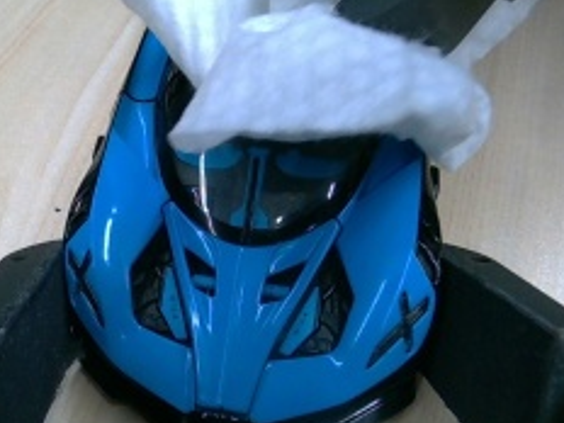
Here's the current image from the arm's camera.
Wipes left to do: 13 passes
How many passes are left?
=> There are 13 passes left.
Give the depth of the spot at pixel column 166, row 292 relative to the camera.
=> 8.1 centimeters
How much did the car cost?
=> I can't tell the car's price from the photo.
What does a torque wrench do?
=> It tightens a bolt or nut to a set torque.
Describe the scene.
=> A glossy toy car sits on a pale wood-grain surface between two dark gripper fingers. A crumpled, textured white cloth or tissue is draped over its windshield and roof. The car's front, with its sculpted hood and dark vents, faces the camera.
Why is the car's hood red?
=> The hood isn't red; it's blue.
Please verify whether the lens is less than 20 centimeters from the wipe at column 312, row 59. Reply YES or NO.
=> YES
